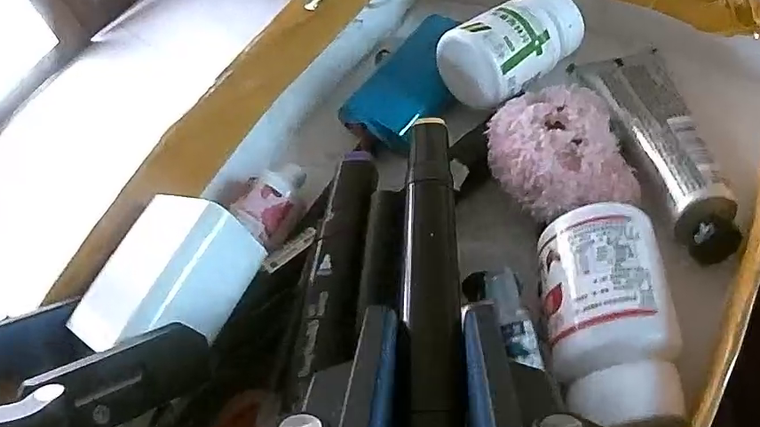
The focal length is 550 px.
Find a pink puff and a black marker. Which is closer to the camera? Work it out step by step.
Pink puff: pixel (558, 155), depth ≈ 16.3 cm
Black marker: pixel (426, 311), depth ≈ 12.0 cm
Comparison: 12.0 < 16.3
Closer: black marker
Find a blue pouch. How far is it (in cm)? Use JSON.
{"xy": [399, 89], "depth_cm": 20.8}
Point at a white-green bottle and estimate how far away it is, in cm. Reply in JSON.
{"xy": [511, 46], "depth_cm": 18.5}
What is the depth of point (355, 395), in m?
0.09
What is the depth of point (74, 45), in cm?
212.5
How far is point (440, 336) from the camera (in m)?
0.12
